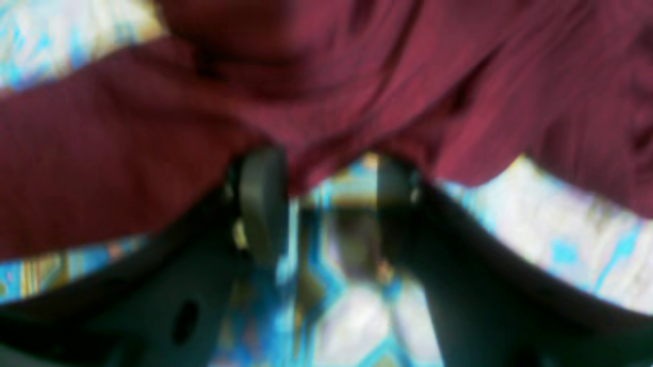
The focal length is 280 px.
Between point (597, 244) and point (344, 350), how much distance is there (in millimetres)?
121

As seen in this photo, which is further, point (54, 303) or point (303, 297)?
point (303, 297)

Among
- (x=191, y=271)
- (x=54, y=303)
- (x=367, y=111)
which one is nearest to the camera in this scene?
(x=54, y=303)

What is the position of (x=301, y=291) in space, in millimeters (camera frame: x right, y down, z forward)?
(-11, 45, 118)

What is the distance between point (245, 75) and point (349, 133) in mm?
47

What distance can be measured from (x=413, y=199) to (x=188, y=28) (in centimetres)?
11.2

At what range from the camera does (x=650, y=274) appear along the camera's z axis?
0.399ft

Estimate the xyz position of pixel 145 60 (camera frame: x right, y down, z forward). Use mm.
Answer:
(-76, -52, 116)

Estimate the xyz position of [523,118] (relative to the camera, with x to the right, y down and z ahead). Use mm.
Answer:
(77, -26, 109)

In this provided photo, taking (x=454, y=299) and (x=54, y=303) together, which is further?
(x=454, y=299)

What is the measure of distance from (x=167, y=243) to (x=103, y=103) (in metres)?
0.09

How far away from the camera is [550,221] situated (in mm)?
122

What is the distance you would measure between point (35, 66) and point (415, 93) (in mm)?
160

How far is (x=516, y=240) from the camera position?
0.12 metres

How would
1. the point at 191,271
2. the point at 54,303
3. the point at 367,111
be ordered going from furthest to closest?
the point at 367,111 → the point at 191,271 → the point at 54,303

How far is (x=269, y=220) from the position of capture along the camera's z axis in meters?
0.09

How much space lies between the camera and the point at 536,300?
0.05 m

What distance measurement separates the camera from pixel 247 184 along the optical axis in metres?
0.08

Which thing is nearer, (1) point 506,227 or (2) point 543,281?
(2) point 543,281

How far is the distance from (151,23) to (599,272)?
22.2 cm

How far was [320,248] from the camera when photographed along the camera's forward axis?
0.12m

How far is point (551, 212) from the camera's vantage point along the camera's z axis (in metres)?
0.12

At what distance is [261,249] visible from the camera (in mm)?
90
